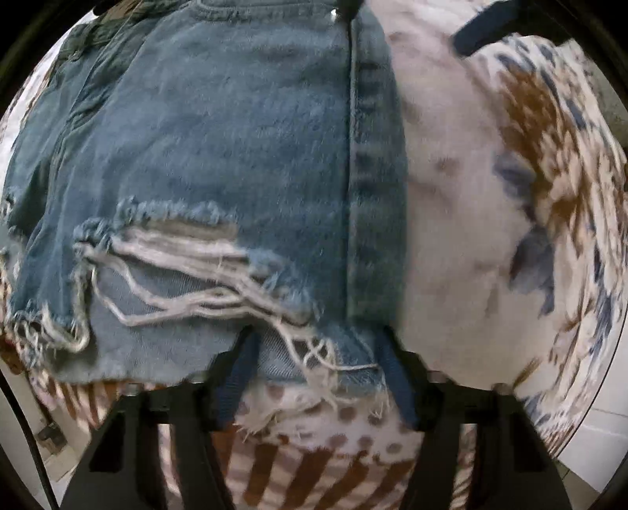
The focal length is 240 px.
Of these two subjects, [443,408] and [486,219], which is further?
[486,219]

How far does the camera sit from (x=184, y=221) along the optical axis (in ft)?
0.301

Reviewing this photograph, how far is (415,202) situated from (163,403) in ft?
0.397

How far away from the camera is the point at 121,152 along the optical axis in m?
0.087

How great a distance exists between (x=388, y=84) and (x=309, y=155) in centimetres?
5.2

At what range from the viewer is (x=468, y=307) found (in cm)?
8.9

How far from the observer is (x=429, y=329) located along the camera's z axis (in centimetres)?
9.5

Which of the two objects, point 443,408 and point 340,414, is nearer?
point 443,408

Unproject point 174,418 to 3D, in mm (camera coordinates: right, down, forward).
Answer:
(-41, 44, 51)

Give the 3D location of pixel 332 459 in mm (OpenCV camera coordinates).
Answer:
(10, 109, 104)

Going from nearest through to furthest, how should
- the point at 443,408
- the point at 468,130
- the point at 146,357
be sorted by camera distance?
the point at 443,408
the point at 468,130
the point at 146,357

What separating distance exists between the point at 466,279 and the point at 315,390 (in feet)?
0.275

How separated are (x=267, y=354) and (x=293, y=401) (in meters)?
0.029

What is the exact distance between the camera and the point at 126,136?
0.284ft

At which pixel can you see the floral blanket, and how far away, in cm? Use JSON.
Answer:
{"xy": [471, 204], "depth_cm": 8.4}

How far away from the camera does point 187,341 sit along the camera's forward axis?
0.100 meters

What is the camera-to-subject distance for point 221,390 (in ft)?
0.224

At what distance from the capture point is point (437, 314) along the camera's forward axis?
0.093 meters
